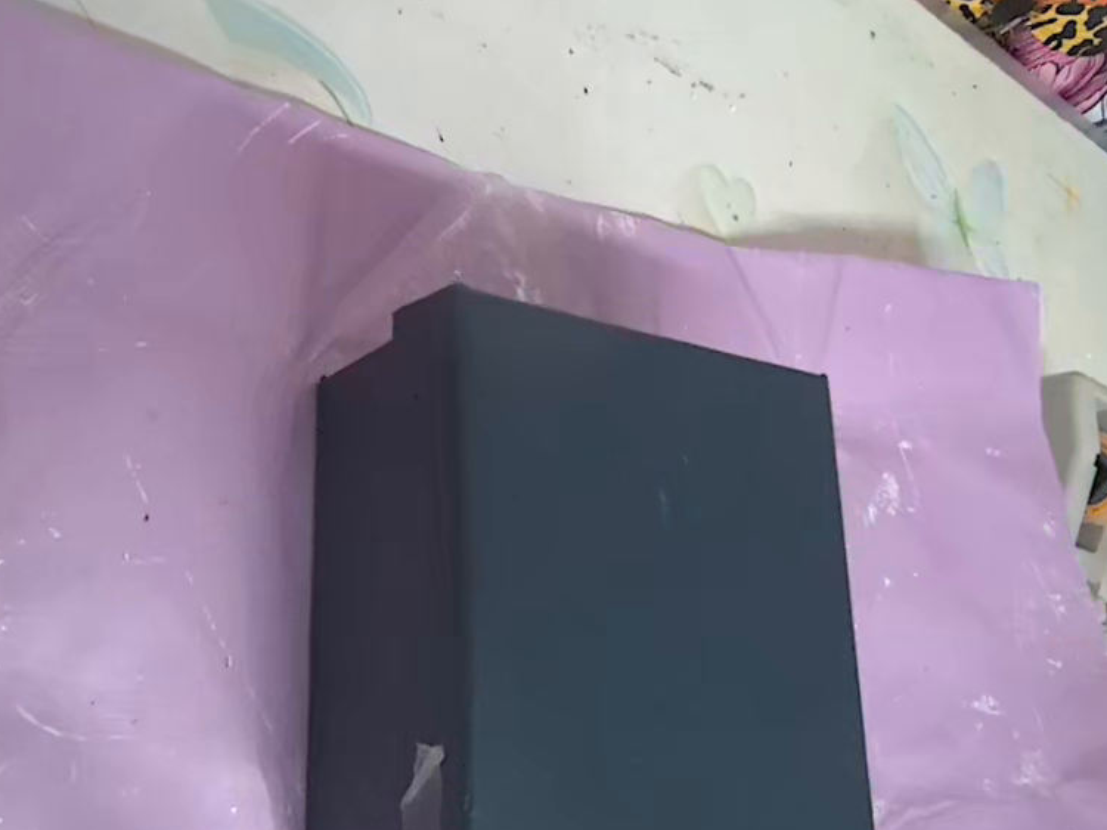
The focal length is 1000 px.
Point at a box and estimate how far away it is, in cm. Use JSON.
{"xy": [592, 777], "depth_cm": 21.2}
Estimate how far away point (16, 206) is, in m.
0.236
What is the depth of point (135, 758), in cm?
22.7
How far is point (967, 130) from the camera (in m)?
0.554
